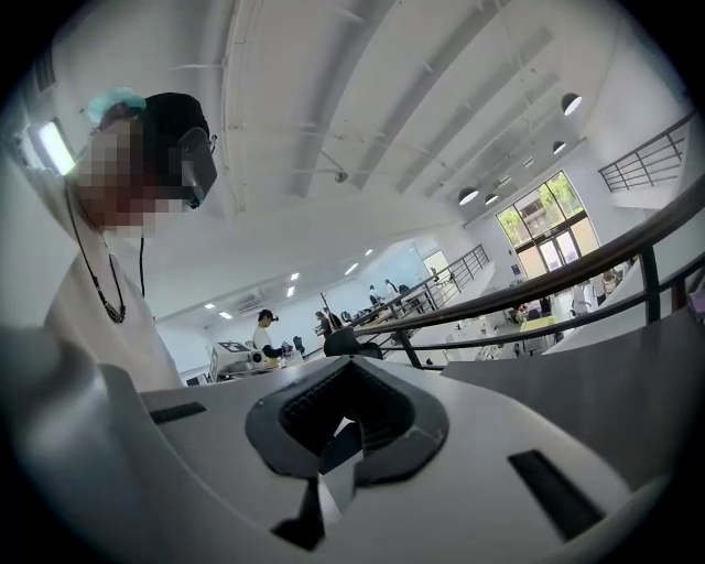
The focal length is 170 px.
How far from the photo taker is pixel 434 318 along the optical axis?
720 millimetres
